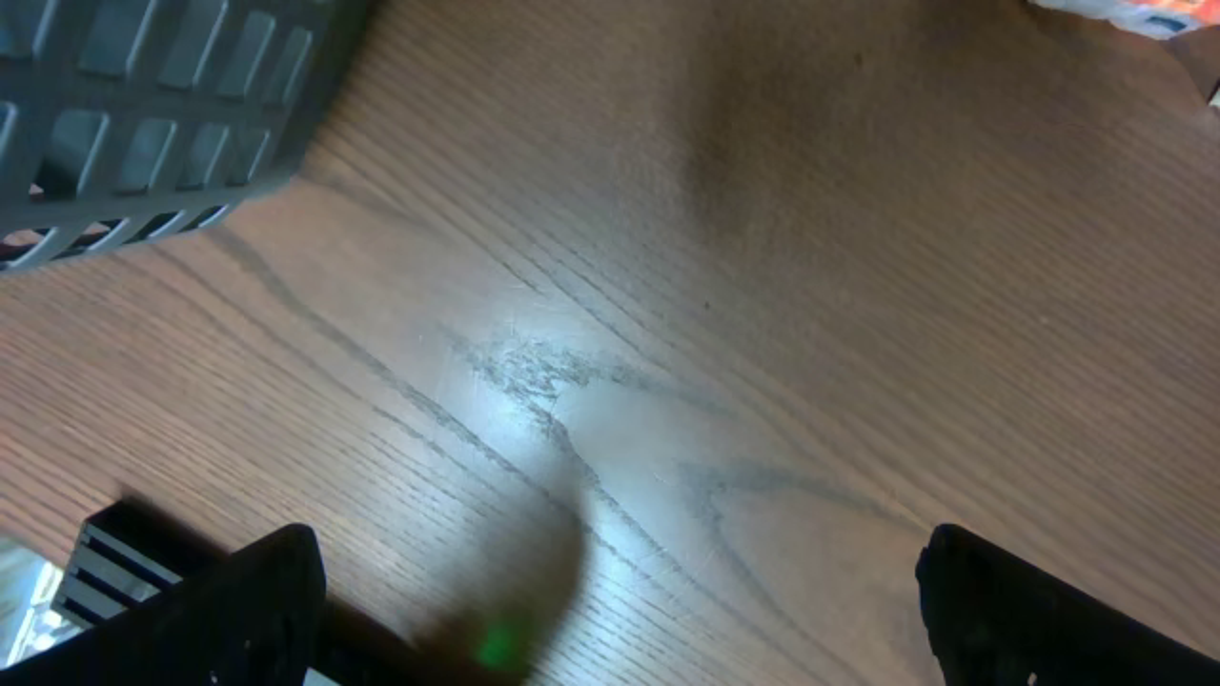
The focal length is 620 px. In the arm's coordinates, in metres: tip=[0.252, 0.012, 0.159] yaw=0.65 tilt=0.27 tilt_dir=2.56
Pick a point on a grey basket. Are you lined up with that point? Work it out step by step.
Grey basket: pixel (166, 94)
Spot straight below the gripper: (649, 346)
Offset right in the image: about -0.123 m
Offset up in the image: about 0.083 m
Image right, in the arm's axes = (cos(yaw), sin(yaw)) = (cos(0.65), sin(0.65)) = (0.796, 0.605)
Image up, in the arm's axes = (-sin(yaw), cos(yaw)) = (-0.605, 0.796)
Move = offset right * image right + offset up * image up = -0.123 * (0.796, 0.605) + 0.083 * (-0.605, 0.796) = (-0.148, -0.008) m
Target = tip + move = (0.252, 0.012) + (-0.148, -0.008) = (0.104, 0.004) m
Distance to move = sqrt((-0.148)^2 + (-0.008)^2) = 0.148 m
Lined up (within 0.02 m)? 0.148 >= 0.02, so no
